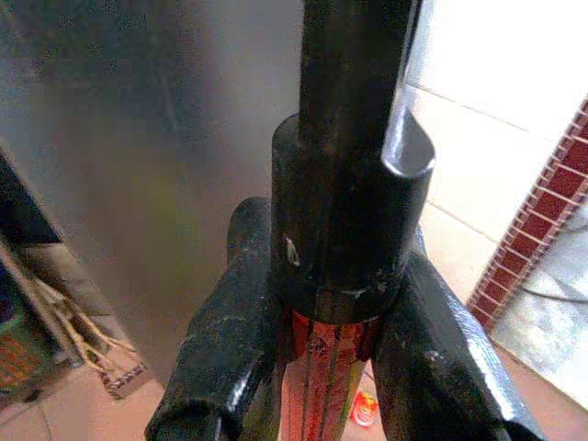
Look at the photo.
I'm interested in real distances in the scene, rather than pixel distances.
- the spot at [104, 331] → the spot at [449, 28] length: 918 millimetres
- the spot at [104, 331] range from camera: 822 millimetres
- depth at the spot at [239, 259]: 73 millimetres
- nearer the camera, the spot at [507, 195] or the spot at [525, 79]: the spot at [525, 79]
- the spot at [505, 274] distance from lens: 747 millimetres
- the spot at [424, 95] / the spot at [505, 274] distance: 395 millimetres
